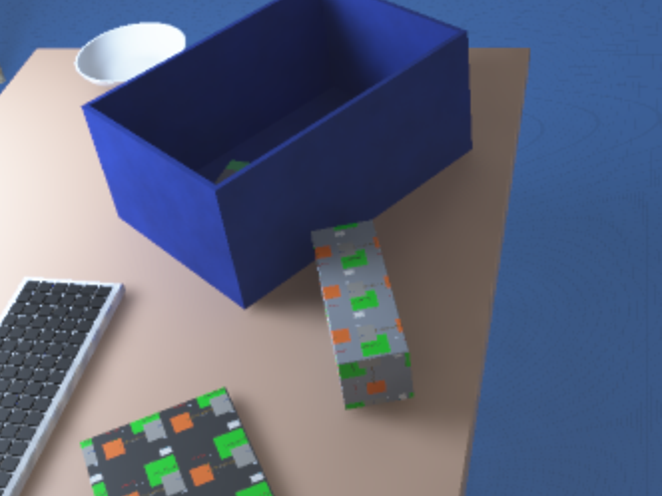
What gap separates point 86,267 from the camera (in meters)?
1.227

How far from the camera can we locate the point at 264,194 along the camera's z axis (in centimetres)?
107.9

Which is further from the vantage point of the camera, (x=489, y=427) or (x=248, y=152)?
(x=489, y=427)

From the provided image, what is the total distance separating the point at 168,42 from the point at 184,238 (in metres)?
0.535

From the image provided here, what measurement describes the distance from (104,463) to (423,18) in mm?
640

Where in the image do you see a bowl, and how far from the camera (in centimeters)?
(128, 52), 160.2 centimeters

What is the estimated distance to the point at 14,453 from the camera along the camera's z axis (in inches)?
39.31

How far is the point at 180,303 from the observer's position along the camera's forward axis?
45.61 inches

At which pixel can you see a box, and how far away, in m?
[361,315], 1.013 m

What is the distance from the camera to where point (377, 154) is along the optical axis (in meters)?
1.182

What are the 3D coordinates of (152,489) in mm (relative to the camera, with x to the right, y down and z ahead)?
(-168, 228, 952)

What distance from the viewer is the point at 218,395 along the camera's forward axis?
1.031 meters

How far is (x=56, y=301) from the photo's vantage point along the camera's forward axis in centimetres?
116.2

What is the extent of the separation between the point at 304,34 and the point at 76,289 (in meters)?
0.470

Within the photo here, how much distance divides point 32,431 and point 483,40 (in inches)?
82.78

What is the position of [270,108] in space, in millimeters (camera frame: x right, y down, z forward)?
(-83, -190, 1390)

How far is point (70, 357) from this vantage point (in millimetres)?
1094
